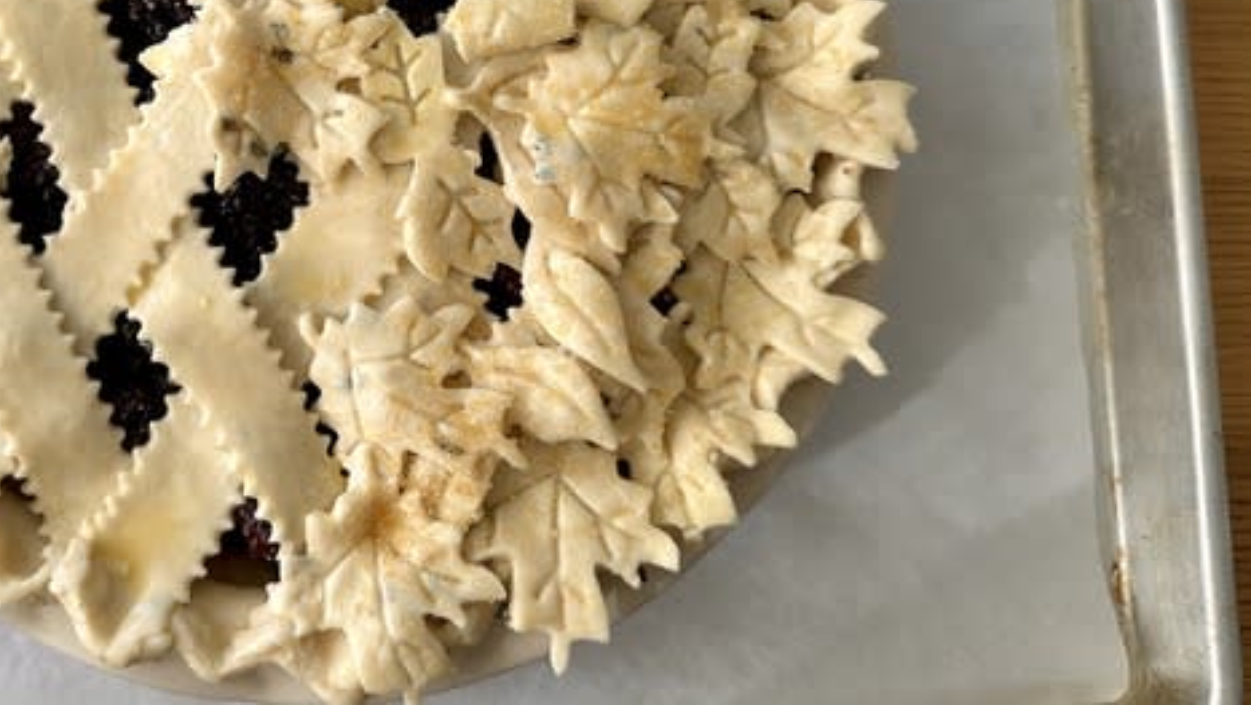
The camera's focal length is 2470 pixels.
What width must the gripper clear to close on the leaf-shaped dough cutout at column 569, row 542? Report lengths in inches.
around 1.8 inches
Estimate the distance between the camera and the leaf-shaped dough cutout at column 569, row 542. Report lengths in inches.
around 23.0 inches
